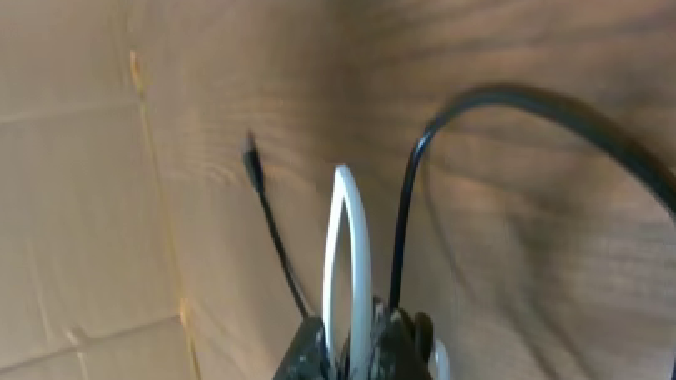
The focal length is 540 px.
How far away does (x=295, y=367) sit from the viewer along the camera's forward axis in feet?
0.250

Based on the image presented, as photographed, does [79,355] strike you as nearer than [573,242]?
No

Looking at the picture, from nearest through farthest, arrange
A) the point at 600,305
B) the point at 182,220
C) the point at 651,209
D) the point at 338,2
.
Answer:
the point at 651,209 < the point at 600,305 < the point at 338,2 < the point at 182,220

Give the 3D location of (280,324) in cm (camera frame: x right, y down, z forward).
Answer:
(-4.9, 11.3, 46.4)

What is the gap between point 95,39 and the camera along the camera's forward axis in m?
0.893

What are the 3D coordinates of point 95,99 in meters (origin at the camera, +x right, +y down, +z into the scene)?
(-0.406, -0.152, 0.898)

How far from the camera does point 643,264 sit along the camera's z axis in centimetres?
14.6

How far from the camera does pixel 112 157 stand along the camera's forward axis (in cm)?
91.4

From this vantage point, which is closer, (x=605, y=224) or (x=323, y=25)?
(x=605, y=224)

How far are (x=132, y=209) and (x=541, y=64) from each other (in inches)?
34.59

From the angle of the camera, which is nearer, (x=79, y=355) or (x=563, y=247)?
(x=563, y=247)

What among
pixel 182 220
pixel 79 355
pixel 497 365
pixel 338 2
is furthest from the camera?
pixel 79 355

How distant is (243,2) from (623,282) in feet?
1.028

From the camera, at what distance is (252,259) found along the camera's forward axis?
503 mm

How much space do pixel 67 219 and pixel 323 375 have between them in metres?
0.919

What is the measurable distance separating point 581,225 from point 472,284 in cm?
6.3

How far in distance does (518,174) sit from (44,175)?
87.2 centimetres

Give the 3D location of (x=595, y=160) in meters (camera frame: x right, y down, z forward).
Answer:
(0.073, -0.008, 0.152)

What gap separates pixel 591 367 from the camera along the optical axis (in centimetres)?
17.0

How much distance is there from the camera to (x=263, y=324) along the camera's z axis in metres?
0.515

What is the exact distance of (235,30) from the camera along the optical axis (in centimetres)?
40.7

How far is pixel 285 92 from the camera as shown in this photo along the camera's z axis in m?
0.347
